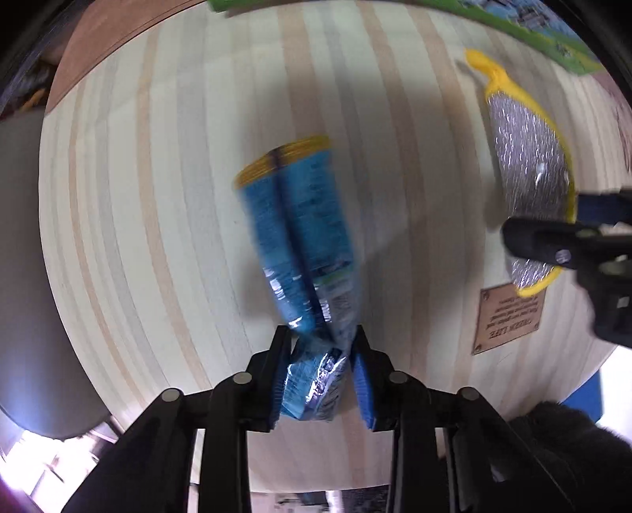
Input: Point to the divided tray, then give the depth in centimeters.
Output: not visible
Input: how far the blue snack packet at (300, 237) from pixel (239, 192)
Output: approximately 3.1 cm
